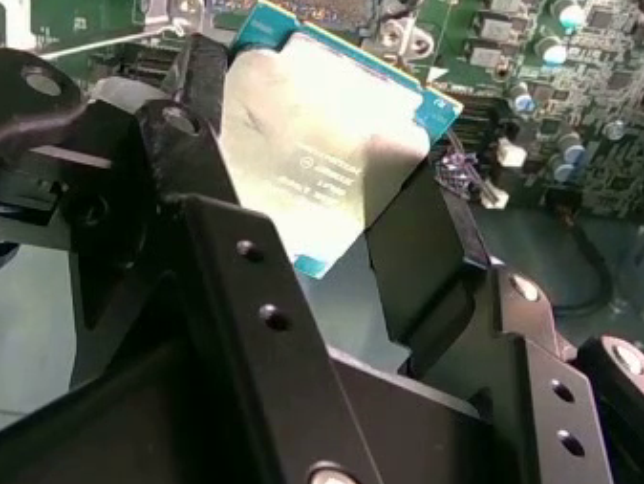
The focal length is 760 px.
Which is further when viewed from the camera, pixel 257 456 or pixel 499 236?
pixel 499 236

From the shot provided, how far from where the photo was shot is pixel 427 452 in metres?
0.086

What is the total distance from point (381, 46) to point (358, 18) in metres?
0.013

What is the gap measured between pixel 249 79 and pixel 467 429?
0.072 m

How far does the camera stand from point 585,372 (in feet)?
0.376

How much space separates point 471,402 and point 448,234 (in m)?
0.036

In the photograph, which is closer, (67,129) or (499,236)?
(67,129)

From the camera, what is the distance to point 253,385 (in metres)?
0.071

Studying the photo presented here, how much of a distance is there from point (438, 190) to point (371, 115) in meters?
0.018

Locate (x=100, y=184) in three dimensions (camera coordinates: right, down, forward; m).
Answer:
(-0.032, -0.008, 0.107)

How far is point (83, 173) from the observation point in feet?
0.341

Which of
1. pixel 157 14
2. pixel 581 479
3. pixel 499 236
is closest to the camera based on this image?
pixel 581 479

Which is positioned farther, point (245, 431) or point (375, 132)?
point (375, 132)

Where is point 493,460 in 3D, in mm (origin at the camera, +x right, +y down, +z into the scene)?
(19, 25, 90)

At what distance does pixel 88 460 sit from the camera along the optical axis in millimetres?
65

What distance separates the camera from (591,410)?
0.321 feet

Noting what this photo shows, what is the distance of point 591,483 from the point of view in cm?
8.5

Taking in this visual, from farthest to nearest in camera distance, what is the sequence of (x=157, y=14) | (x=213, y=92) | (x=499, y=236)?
(x=499, y=236) → (x=157, y=14) → (x=213, y=92)

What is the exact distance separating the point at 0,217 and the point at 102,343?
0.023 m

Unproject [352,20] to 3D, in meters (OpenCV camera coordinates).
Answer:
(0.010, -0.076, 0.256)

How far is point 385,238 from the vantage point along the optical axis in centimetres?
14.9

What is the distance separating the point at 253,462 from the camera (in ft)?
0.216

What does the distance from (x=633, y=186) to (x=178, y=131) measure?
9.75 inches
